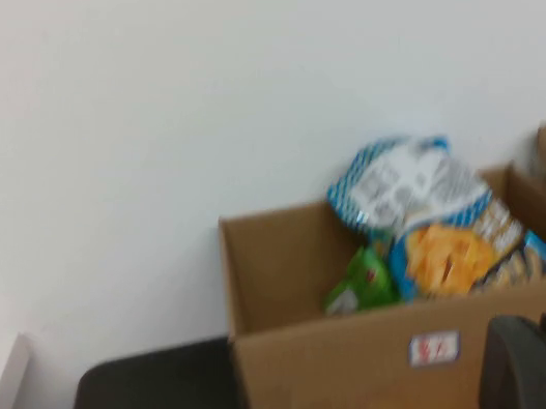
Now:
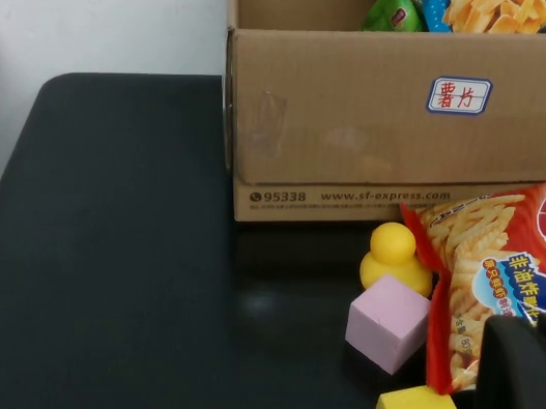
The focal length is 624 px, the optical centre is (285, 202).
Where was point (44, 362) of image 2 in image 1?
out of view
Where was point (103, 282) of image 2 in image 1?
out of view
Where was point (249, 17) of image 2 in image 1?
[247, 287]
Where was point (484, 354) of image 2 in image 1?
on the gripper
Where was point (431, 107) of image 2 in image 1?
[413, 364]
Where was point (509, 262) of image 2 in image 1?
out of view
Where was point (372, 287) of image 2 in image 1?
out of view
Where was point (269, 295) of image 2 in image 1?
out of view
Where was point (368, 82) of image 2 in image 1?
[354, 356]
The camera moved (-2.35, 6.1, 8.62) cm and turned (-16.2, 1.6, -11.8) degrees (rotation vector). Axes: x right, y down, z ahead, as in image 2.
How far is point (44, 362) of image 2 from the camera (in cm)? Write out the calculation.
In image 1: out of view, so can't triangulate
Depth by eye ≈ 36.2 cm
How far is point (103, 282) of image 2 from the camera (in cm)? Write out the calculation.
In image 1: out of view, so can't triangulate
Depth by eye ≈ 41.1 cm
